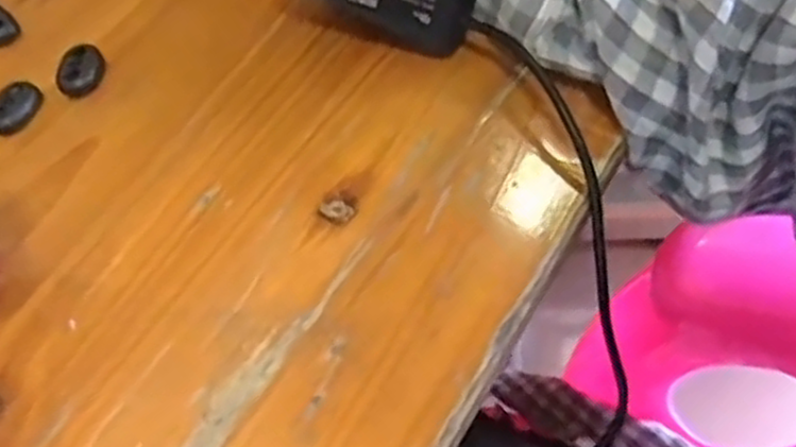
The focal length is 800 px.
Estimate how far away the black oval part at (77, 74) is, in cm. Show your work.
Endpoints: (80, 44), (80, 98)
True span ~ 2.0 cm
Span in pixels = 98 - 44 = 54 px
Depth = focal length * true span / span in pixels = 800 * 2.0 / 54 = 29.6 cm
